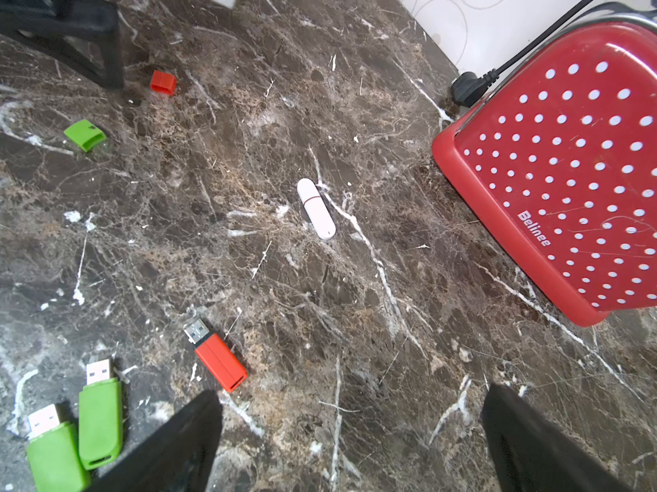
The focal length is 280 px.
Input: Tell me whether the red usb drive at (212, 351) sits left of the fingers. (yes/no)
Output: yes
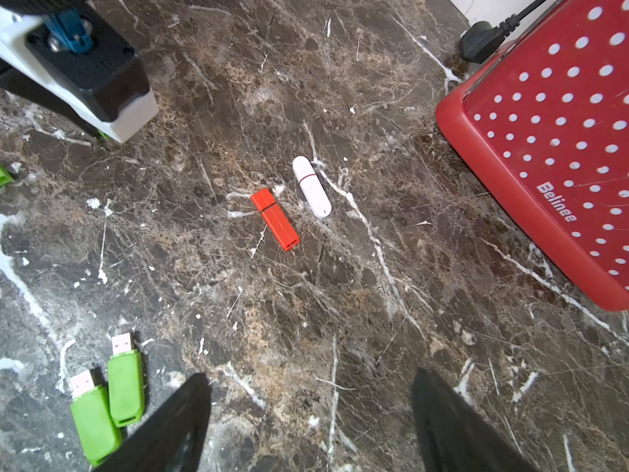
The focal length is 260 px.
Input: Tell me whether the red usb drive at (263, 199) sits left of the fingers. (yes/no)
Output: yes
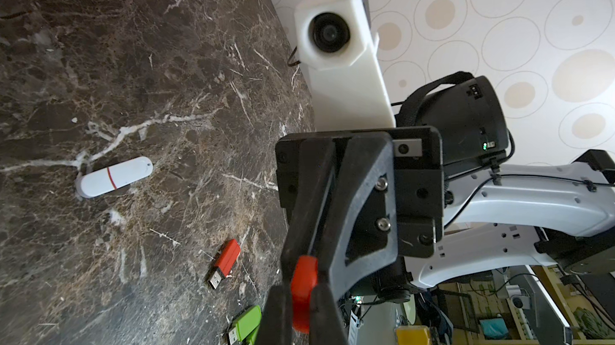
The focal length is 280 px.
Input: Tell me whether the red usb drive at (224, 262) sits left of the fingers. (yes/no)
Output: yes
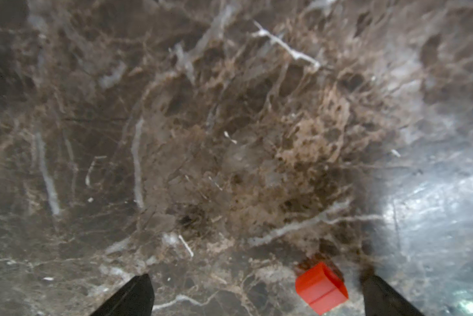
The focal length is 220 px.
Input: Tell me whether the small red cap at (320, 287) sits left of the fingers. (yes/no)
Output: no
